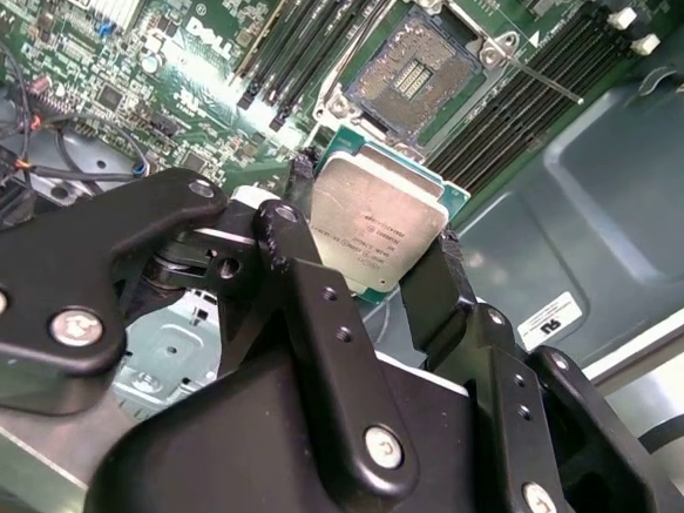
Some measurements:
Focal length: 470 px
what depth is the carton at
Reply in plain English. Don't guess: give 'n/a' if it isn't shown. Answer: n/a
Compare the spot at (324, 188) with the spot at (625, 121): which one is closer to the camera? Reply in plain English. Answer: That's the spot at (324, 188).
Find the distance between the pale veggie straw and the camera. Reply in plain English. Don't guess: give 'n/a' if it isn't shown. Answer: n/a
